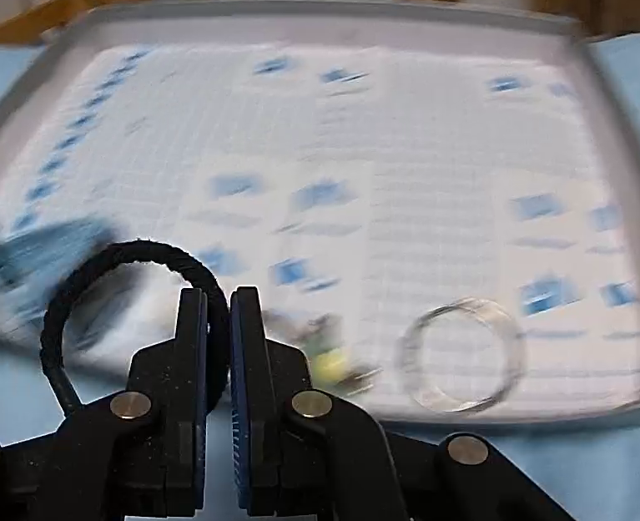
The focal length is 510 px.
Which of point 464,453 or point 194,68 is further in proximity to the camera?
point 194,68

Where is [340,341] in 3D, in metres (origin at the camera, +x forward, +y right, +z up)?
(0.196, 0.009, -0.031)

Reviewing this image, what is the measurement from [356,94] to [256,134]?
6.5cm

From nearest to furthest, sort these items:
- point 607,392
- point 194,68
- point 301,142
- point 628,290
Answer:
point 607,392, point 628,290, point 301,142, point 194,68

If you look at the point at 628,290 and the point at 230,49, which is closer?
the point at 628,290

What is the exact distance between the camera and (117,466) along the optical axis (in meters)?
0.065

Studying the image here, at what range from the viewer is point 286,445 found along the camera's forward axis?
7.8 centimetres

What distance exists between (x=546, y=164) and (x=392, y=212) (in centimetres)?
9.1

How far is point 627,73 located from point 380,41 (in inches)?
6.80

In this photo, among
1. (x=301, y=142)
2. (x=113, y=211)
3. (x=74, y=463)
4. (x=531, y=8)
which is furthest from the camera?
(x=531, y=8)

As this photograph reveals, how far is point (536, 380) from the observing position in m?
0.180

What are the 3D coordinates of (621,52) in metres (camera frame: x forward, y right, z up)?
(0.296, 0.221, 0.130)

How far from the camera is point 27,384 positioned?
0.622 feet

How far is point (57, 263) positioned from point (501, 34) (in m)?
0.290

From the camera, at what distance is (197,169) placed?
252 millimetres

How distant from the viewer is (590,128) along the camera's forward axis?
26.0cm

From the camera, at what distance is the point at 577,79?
0.279m

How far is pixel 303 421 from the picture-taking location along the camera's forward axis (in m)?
0.079

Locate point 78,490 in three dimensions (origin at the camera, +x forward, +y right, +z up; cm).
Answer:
(5.5, -2.8, -3.0)

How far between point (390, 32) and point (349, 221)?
0.153m

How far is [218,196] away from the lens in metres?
0.242

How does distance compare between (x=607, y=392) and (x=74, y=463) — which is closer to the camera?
(x=74, y=463)

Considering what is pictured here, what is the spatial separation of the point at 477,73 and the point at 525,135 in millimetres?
61
